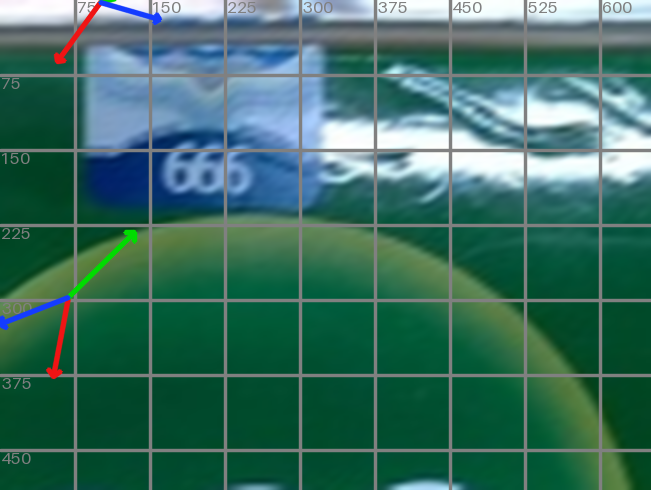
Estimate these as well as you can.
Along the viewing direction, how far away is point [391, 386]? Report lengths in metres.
0.073 meters.
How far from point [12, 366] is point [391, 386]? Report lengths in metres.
0.024 meters.
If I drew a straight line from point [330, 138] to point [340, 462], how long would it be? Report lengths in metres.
0.021 meters.
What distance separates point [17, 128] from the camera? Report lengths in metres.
0.066 meters.
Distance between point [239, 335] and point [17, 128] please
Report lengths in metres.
0.019 meters.
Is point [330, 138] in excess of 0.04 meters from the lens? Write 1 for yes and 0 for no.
1
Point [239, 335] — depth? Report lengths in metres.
0.070 meters.
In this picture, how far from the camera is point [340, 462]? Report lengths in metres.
0.072 meters.
